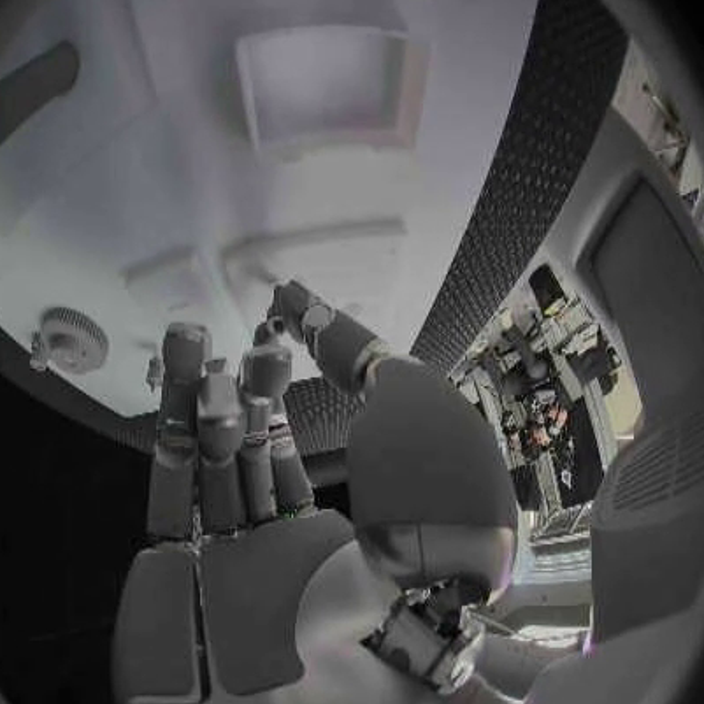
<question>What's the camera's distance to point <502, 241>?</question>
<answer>Around 18.0 cm.</answer>
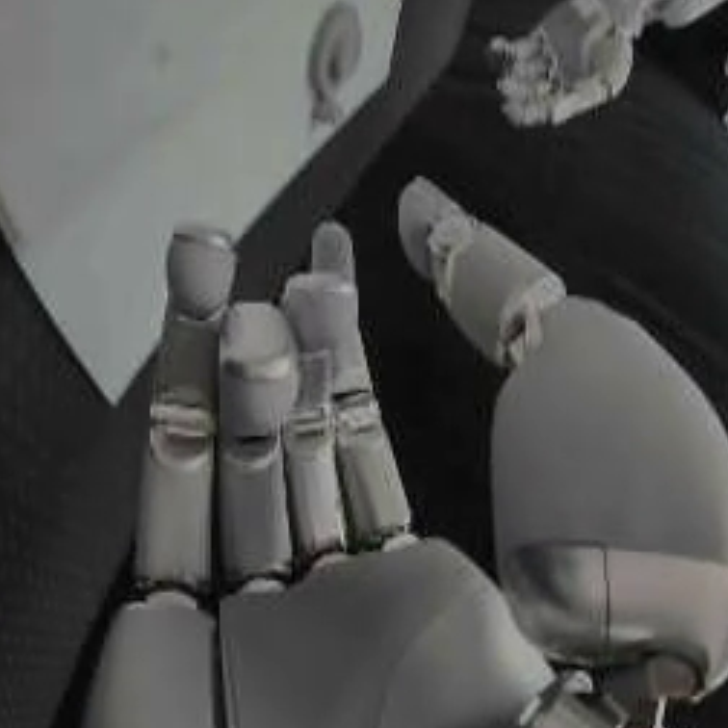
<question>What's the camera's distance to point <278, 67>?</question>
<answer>Around 21.7 cm.</answer>
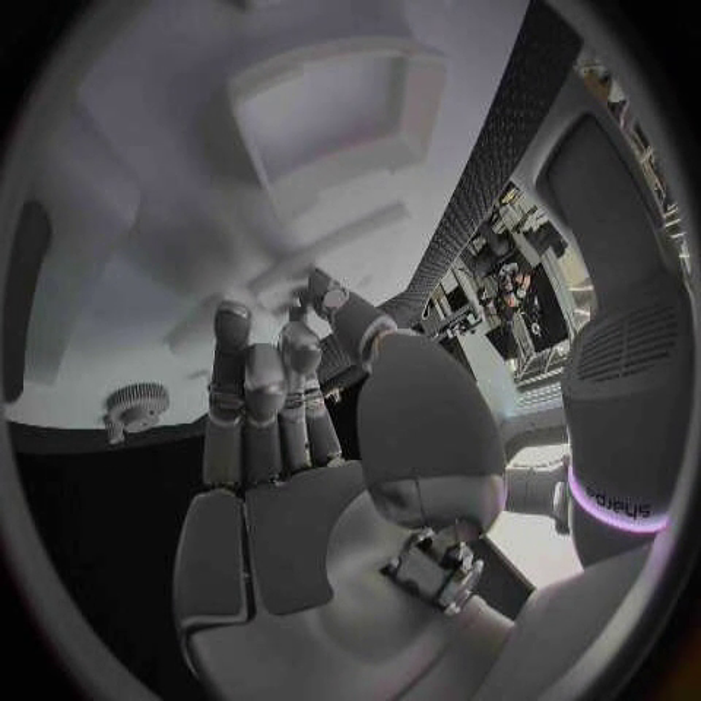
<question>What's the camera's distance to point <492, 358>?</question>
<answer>Around 314.0 cm.</answer>
